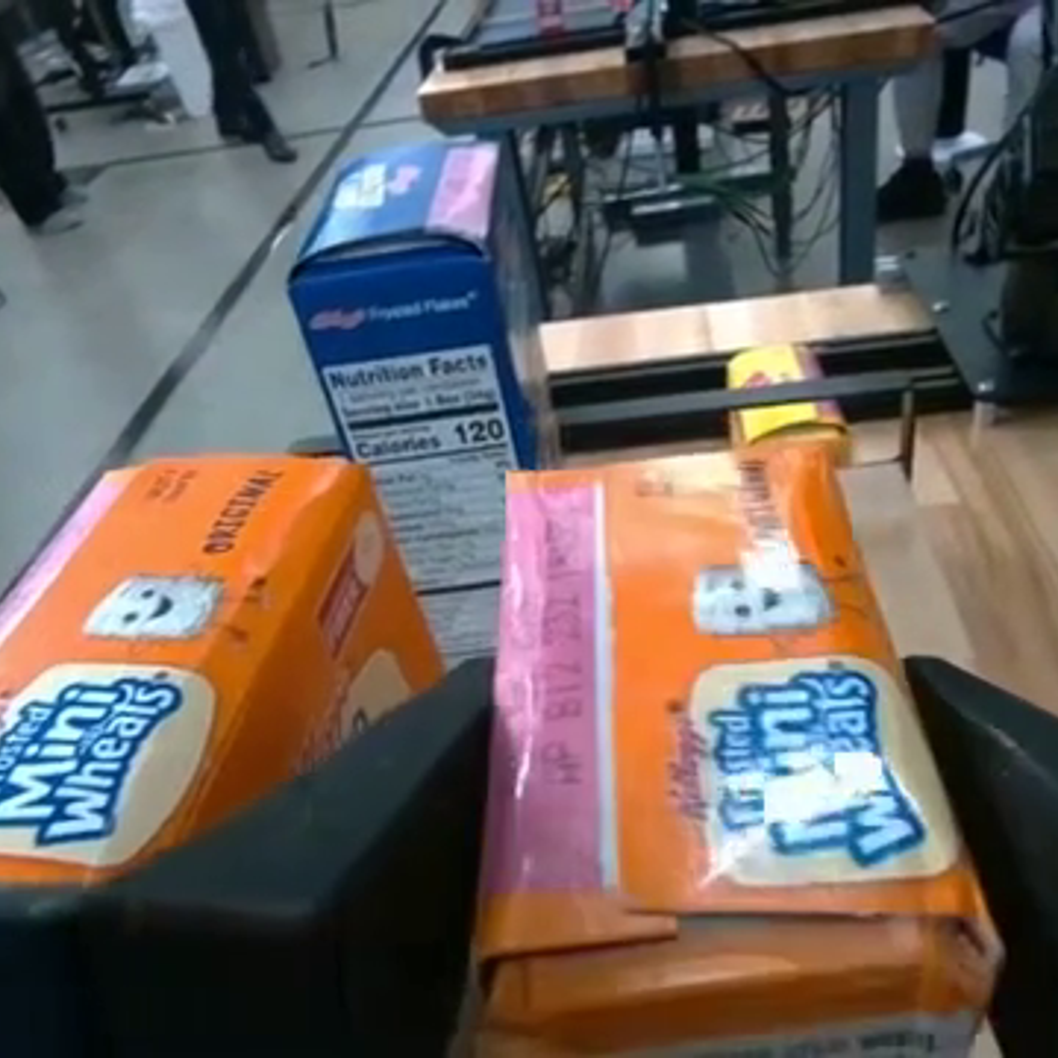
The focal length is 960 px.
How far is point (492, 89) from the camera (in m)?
1.460
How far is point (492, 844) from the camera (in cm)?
8.0
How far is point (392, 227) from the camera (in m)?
0.192
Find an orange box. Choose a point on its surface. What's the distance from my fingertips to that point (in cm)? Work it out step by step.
Where the fingertips would meet: at (718, 703), depth ≈ 11.0 cm
Orange box: at (730, 894), depth ≈ 7.3 cm
Forward = object depth - fingertip depth = 7.3 - 11.0 = -3.7 cm
Right of the fingertips ≈ -0.2 cm
Down from the fingertips ≈ 0.9 cm
Total distance = sqrt(forward^2 + right^2 + down^2) = sqrt((-3.7)^2 + (-0.2)^2 + 0.9^2) = 3.8 cm
